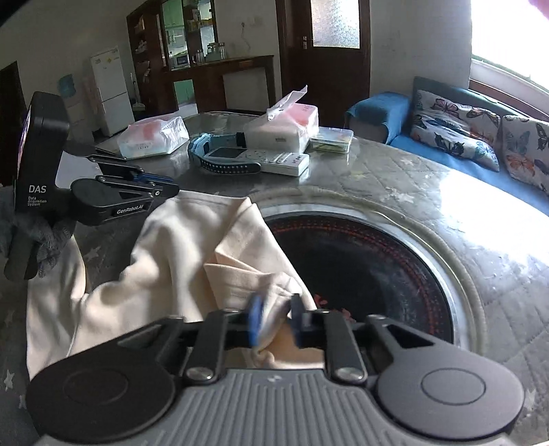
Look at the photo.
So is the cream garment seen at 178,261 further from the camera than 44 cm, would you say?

No.

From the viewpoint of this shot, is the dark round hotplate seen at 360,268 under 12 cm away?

No.

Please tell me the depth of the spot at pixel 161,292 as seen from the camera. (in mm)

Approximately 197 mm.

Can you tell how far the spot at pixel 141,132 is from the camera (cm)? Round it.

Approximately 41 cm.

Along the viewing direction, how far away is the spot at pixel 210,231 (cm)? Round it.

Approximately 25 cm.

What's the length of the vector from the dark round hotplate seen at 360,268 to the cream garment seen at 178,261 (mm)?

Approximately 160 mm.

